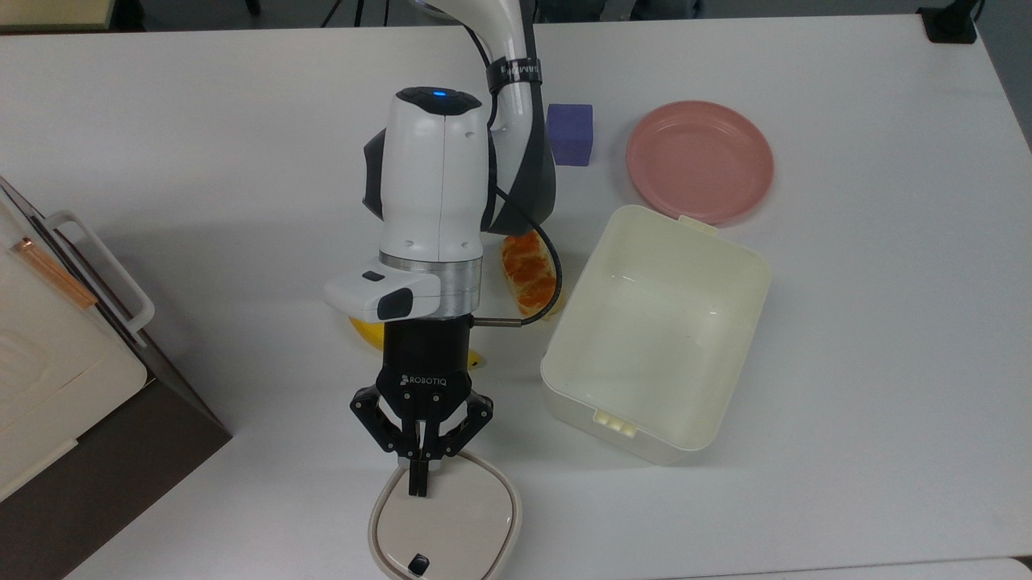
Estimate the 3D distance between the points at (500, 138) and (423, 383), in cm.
23.3
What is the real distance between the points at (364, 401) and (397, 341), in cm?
7.5
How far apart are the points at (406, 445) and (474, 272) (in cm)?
17.5
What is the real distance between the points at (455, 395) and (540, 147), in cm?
23.9
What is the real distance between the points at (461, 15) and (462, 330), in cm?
31.2
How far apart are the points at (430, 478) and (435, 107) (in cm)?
33.4
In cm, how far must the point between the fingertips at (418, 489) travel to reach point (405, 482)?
1.8
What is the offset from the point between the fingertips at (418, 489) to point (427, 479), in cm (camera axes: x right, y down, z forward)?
1.0, -1.2, -1.0
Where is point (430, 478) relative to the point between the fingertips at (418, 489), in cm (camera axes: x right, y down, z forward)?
1.2, -1.3, -1.0
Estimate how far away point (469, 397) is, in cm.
64.3
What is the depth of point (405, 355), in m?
0.60
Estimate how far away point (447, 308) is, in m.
0.58
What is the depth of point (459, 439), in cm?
64.5
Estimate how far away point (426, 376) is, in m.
0.60
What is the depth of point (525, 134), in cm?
66.7
